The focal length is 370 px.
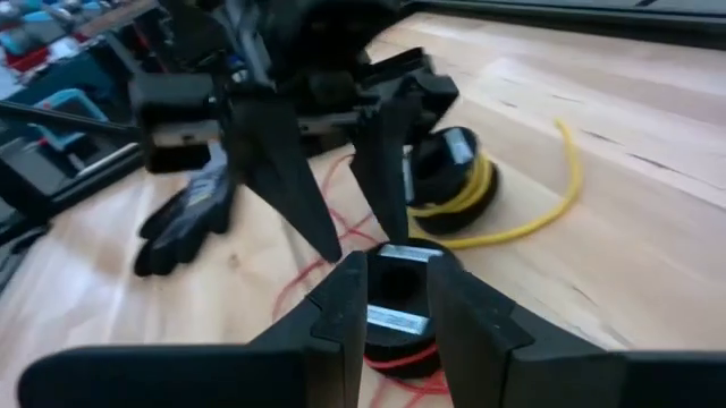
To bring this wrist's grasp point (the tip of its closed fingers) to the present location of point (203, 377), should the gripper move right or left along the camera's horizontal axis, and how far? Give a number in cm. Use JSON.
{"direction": "left", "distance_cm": 2.6}

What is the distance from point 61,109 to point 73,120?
1838mm

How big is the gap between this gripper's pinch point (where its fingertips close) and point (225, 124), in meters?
0.12

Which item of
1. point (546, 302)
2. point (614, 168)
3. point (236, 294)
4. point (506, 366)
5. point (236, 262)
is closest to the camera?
point (506, 366)

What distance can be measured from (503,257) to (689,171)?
4.63 inches

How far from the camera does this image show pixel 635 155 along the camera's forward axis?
0.23 metres

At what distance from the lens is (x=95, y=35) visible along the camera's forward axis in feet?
6.38

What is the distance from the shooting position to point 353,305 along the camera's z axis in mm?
72

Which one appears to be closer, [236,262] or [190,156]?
[190,156]

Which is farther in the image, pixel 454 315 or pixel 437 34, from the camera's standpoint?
pixel 437 34

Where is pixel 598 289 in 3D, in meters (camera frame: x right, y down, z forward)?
(0.117, 0.042, 0.182)

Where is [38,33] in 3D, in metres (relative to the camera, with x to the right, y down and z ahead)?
(-1.686, -0.891, 1.880)

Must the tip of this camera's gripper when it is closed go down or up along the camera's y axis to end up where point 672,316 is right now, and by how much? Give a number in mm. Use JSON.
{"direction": "down", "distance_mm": 31}

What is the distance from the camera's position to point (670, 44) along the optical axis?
11.96 inches

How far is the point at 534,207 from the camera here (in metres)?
0.23

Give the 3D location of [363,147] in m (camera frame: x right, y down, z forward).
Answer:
(-0.001, -0.035, 0.222)

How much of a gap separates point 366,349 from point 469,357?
108mm

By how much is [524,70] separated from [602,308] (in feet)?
0.88

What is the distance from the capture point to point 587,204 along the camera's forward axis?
0.726 feet

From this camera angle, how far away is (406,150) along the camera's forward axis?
10.69 inches

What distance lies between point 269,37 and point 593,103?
25.0 centimetres

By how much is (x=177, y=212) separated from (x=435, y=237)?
296 millimetres

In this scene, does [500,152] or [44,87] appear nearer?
[500,152]

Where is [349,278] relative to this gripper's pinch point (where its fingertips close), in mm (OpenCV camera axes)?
(-14, -2, -24)

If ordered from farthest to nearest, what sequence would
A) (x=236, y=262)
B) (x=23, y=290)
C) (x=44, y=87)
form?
(x=44, y=87), (x=23, y=290), (x=236, y=262)

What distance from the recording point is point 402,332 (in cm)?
16.6

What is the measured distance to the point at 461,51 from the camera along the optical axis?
457 millimetres
